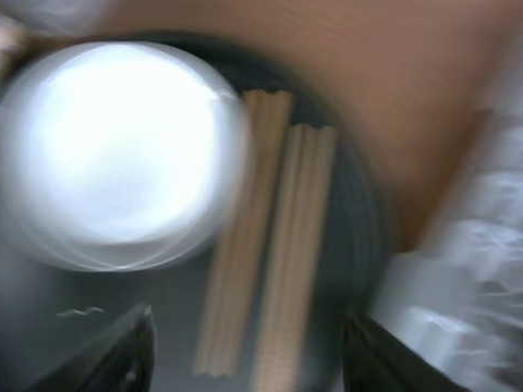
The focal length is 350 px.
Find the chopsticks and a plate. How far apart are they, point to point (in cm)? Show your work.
Chopsticks: pixel (275, 240), depth ≈ 30.4 cm
Plate: pixel (112, 152), depth ≈ 30.7 cm
Difference in the image plane ≈ 16.0 cm
Depth difference = 30.7 - 30.4 = 0.3 cm
Distance = √(difference in the image plane² + depth difference²) = √(16.0² + 0.3²) = 16.0 cm
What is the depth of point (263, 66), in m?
0.312
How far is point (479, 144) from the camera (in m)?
0.324
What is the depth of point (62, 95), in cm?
30.4
